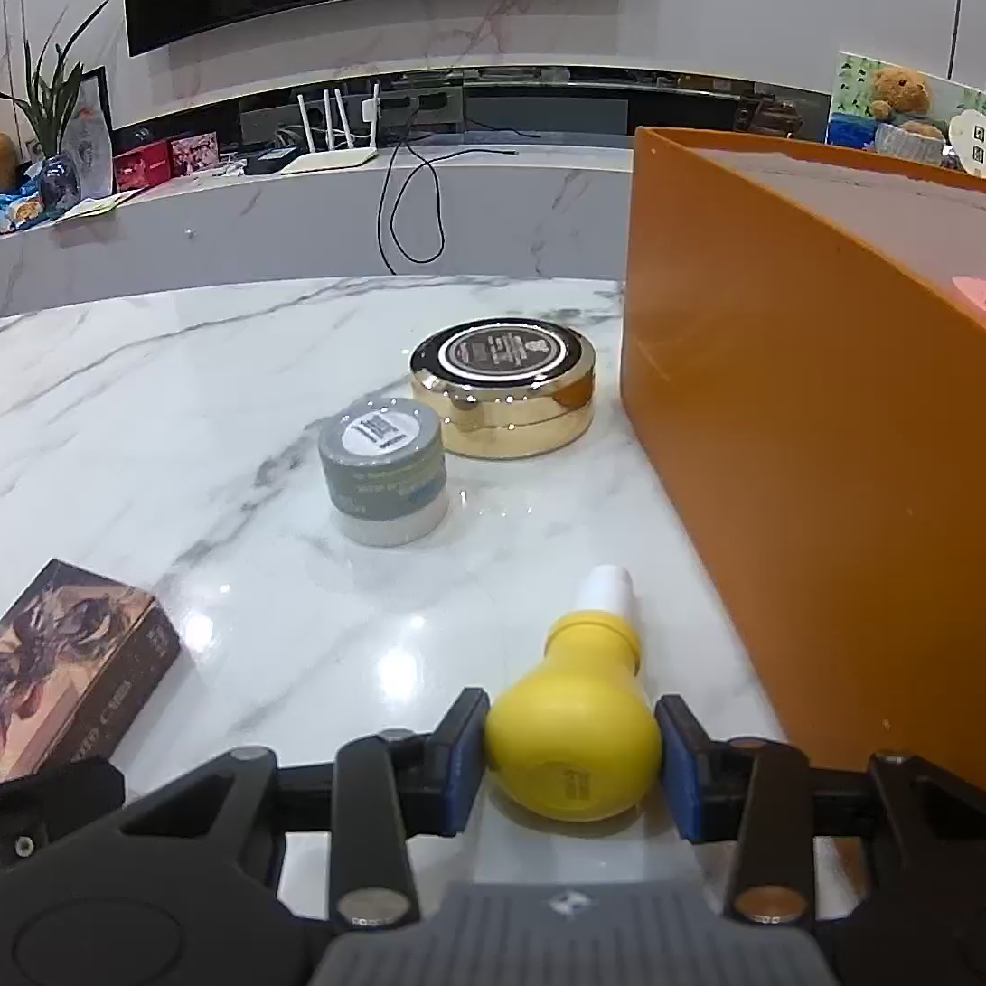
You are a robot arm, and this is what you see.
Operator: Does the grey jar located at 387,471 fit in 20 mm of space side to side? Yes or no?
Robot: No
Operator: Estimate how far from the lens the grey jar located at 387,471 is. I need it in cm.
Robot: 20.1 cm
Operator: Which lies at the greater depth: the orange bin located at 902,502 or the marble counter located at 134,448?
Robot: The marble counter
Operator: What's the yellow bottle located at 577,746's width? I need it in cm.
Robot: 2.9 cm
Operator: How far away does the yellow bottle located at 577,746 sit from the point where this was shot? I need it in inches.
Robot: 4.4 in
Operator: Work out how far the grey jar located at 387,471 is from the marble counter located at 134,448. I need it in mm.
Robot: 161 mm
